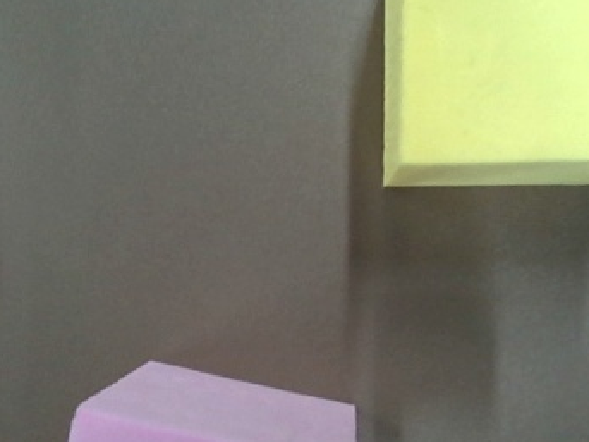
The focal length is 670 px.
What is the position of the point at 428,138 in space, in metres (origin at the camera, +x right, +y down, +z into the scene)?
(0.025, -0.015, 0.130)

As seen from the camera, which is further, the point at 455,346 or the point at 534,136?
the point at 455,346

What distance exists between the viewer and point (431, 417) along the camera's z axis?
0.19 meters

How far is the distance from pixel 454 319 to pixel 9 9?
0.518ft

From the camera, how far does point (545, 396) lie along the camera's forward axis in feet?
0.60

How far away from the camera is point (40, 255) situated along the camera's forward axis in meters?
0.20

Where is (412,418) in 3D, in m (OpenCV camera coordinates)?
(0.034, 0.056, 0.187)

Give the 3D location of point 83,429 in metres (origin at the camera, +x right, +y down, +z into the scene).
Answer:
(-0.043, 0.042, 0.131)

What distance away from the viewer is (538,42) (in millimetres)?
128

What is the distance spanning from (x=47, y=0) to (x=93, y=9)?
1.4cm

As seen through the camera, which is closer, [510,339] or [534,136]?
[534,136]

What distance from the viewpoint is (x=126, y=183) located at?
195 mm

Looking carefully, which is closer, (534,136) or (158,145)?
(534,136)

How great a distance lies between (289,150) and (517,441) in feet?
0.34

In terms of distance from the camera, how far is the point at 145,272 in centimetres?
19.4

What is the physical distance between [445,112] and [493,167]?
0.059ft

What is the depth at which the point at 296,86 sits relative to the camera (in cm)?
19.2

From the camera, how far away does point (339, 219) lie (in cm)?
19.0

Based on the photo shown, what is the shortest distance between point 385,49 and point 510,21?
0.06m

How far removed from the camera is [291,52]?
0.19m
